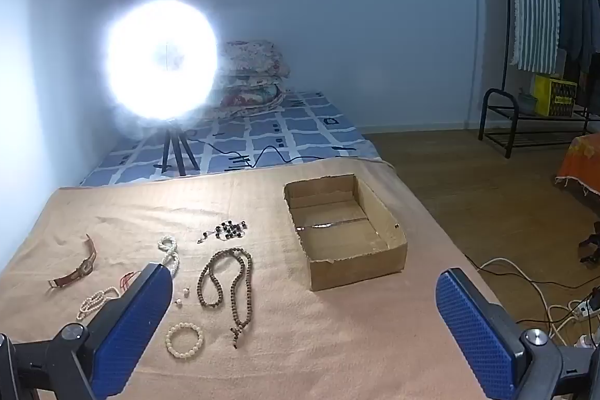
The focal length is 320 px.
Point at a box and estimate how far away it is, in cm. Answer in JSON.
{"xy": [352, 239], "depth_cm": 59.0}
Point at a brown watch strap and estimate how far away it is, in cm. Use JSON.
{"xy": [87, 265], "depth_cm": 50.4}
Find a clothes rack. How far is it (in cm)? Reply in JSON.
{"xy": [539, 137], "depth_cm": 197.8}
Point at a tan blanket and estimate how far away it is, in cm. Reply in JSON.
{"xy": [352, 384], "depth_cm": 33.0}
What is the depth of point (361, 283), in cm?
49.3
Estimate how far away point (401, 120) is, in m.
2.108
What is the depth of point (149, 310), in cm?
8.9
